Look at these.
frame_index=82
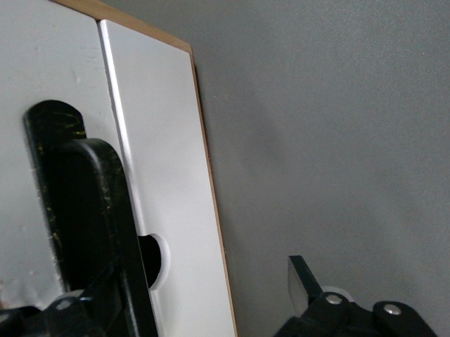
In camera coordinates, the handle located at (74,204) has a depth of 133 mm.
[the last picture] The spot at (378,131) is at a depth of 217 mm.
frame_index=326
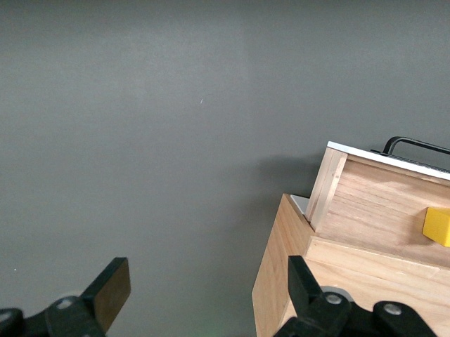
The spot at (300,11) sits 497 mm from the camera.
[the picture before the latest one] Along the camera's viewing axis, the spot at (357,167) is 228 mm out.
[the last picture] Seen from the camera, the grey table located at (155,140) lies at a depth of 556 mm.
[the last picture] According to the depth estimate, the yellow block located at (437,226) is 435 mm from the camera.
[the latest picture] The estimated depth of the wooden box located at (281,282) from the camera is 452 mm.
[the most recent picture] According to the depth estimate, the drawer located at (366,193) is 448 mm from the camera.
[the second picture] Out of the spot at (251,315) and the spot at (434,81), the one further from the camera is the spot at (251,315).
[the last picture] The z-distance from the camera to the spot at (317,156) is 561 mm.
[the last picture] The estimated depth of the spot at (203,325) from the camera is 664 mm.
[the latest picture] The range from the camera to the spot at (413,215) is 456 mm.
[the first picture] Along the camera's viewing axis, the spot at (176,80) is 234 mm out.
